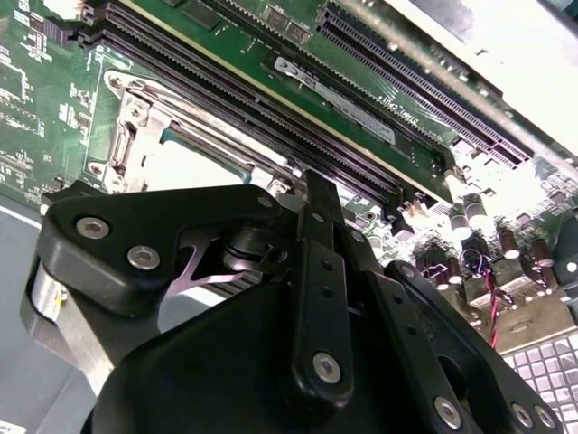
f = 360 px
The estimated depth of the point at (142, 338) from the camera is 0.071m.
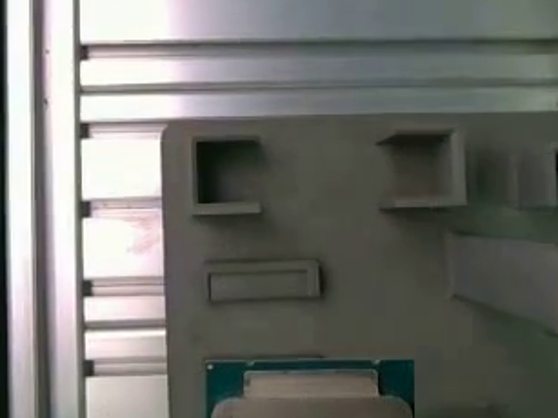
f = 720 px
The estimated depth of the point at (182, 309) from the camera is 0.357m.
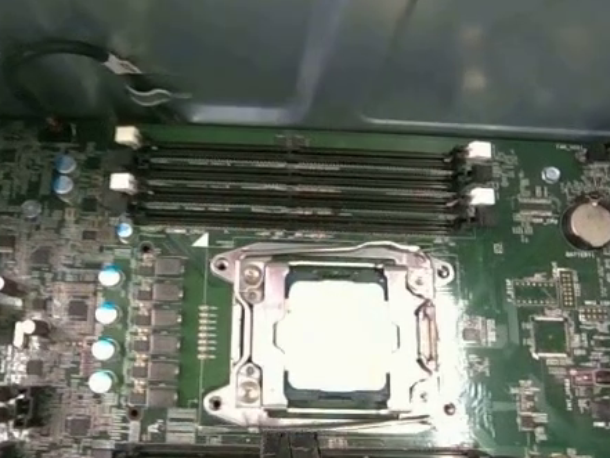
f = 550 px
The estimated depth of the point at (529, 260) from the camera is 0.249m.
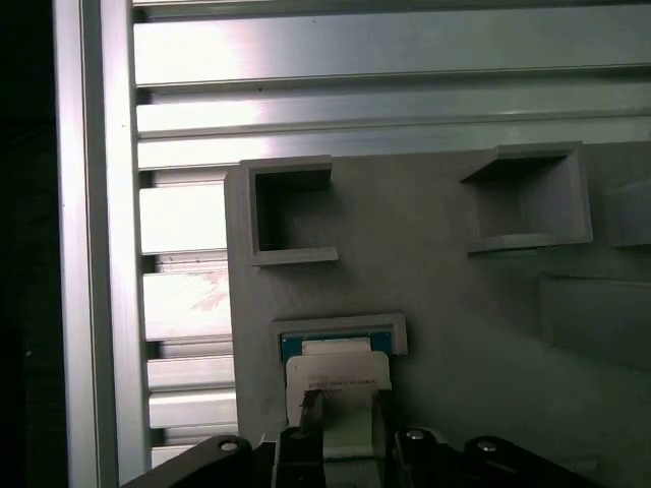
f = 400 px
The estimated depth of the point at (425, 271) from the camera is 0.183m.
